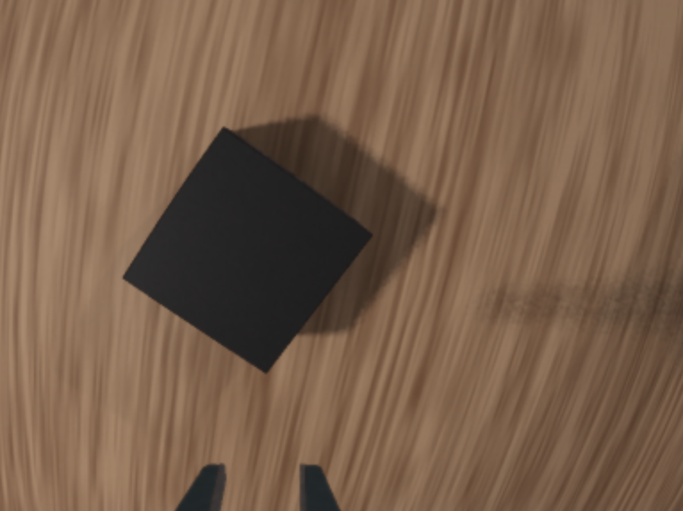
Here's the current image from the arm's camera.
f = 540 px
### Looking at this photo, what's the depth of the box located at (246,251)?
18.1 centimetres

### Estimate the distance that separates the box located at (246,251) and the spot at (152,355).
8.2 centimetres

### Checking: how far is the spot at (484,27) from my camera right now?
21.5 centimetres

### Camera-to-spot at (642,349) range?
25.6 centimetres

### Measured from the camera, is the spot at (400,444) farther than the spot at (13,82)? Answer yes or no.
yes

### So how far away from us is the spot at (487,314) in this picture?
24.0 centimetres

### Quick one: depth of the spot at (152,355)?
22.6 centimetres

